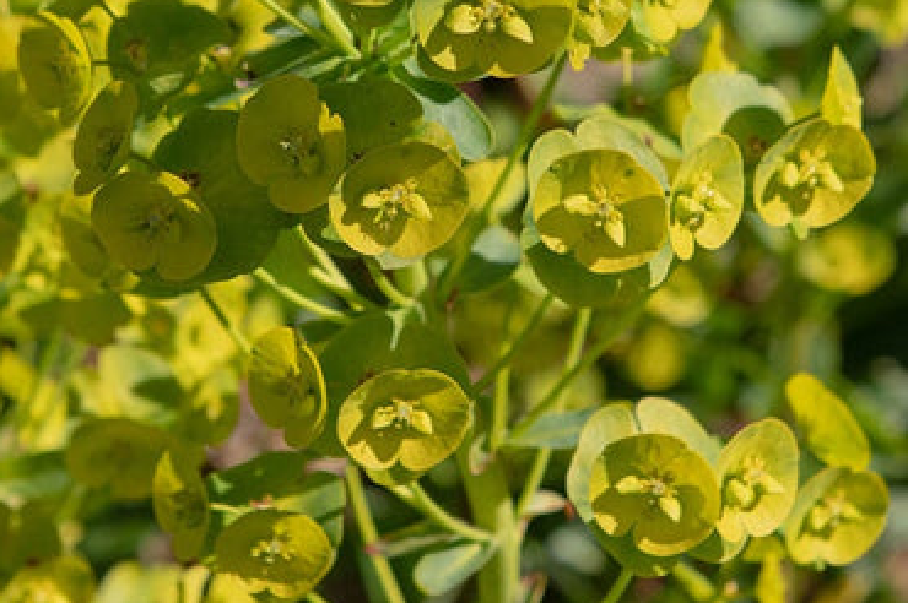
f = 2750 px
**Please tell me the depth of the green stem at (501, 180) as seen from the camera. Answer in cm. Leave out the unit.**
34.6

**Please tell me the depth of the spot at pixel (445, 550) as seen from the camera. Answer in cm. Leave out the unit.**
35.7

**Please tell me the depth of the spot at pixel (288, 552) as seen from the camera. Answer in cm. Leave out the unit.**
32.3

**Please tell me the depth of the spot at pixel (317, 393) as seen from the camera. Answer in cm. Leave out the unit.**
31.4

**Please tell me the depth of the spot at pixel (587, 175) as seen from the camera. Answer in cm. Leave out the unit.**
31.6

